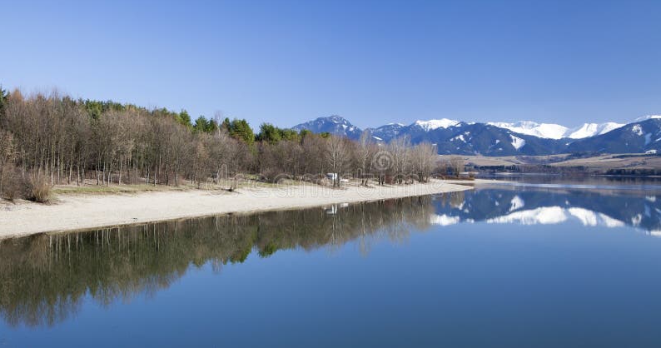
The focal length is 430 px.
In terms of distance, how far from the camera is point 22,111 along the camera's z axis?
39209 millimetres

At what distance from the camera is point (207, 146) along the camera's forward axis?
185 ft

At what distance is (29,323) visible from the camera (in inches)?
435

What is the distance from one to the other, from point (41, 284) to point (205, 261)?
622cm

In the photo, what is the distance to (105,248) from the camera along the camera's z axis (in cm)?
1996

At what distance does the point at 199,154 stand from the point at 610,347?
47.8m

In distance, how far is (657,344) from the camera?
9.93 metres

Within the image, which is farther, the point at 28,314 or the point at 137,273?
the point at 137,273

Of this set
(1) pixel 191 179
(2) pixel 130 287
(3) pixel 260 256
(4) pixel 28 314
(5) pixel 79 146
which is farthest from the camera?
(1) pixel 191 179

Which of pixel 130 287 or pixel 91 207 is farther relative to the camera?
pixel 91 207

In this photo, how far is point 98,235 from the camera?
23.0 metres

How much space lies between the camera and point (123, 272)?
16317 millimetres

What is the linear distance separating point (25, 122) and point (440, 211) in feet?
130

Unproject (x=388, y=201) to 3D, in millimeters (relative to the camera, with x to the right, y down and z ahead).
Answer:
(7326, 3425, 53988)

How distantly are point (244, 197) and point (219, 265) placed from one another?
2575cm

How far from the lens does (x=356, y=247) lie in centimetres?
2300

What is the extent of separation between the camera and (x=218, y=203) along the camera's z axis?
3899cm

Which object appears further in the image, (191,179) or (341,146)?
(341,146)

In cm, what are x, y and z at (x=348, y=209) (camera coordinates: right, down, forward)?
(182, 358, 4322)

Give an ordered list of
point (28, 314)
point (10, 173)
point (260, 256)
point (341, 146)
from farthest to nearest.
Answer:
point (341, 146) → point (10, 173) → point (260, 256) → point (28, 314)

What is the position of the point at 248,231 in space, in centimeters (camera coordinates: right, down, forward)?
(-520, 362, 2708)

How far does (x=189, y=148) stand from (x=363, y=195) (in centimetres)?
2404

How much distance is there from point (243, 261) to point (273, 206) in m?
22.2
